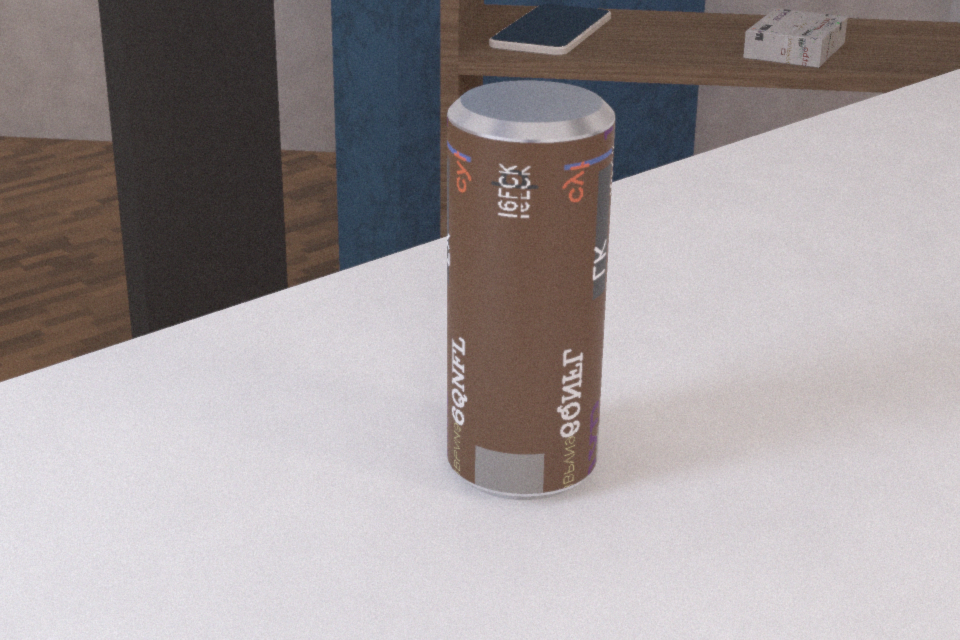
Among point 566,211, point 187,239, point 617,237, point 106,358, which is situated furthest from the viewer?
point 187,239

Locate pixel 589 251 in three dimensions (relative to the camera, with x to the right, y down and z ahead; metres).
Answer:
(0.035, -0.022, 0.468)

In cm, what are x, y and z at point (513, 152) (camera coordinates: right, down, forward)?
(1.0, -5.1, 44.6)

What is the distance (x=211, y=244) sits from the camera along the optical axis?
6.393 feet

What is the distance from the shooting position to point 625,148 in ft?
7.910

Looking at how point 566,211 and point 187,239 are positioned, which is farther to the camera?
point 187,239

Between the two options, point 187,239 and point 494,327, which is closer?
point 494,327

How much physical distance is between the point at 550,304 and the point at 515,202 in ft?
0.120

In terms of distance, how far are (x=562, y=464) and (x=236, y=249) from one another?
5.026 ft

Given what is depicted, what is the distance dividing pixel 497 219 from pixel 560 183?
0.023 metres

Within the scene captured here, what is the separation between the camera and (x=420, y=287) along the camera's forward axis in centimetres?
66.2

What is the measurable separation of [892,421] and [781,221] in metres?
0.204

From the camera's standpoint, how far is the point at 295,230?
2.620 metres

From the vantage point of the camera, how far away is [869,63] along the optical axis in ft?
4.387

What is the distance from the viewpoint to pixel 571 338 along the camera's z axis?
1.564ft

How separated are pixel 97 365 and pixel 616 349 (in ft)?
0.689

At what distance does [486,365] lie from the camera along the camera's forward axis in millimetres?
480

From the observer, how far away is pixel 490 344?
1.562 ft

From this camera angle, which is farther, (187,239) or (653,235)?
(187,239)

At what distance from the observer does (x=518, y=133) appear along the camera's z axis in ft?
1.459

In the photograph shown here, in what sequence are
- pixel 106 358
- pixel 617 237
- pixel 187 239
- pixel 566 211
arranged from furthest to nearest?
pixel 187 239, pixel 617 237, pixel 106 358, pixel 566 211

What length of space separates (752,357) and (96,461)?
10.31 inches

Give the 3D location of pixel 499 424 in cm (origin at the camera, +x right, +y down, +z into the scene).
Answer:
(0.6, 3.5, 48.7)
